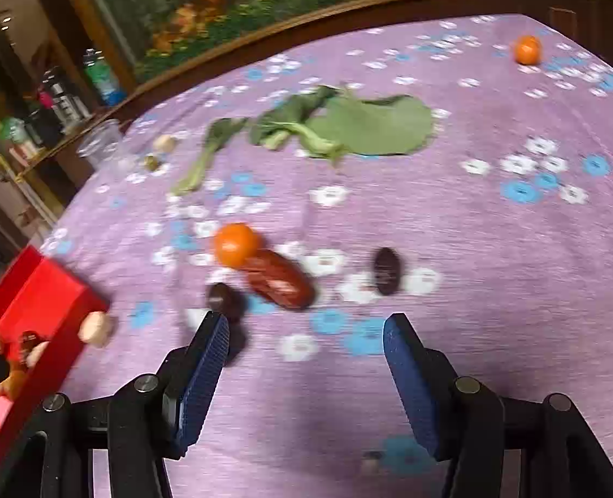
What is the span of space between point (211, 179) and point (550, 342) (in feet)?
1.091

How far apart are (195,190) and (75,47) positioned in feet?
5.198

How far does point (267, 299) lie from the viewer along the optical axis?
21.2 centimetres

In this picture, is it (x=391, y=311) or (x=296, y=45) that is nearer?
(x=391, y=311)

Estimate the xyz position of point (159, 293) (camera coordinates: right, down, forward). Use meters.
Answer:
(-0.120, 0.038, 0.252)

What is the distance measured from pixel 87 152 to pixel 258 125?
282mm

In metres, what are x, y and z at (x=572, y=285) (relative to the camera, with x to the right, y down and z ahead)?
(0.147, 0.023, 0.141)

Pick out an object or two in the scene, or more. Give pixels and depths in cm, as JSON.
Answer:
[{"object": "tray", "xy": [33, 308], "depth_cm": 30.5}]

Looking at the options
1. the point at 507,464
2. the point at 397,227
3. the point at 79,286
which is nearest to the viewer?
the point at 507,464

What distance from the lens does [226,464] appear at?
0.145m

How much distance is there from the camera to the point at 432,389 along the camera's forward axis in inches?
2.93

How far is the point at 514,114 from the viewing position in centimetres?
24.8

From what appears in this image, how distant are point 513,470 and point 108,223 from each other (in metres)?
0.457

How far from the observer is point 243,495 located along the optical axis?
132 millimetres

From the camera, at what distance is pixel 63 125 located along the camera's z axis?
1.372m

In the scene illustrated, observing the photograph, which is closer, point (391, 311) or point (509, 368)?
point (509, 368)

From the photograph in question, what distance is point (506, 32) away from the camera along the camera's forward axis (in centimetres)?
37.9

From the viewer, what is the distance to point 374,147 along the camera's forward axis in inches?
10.94
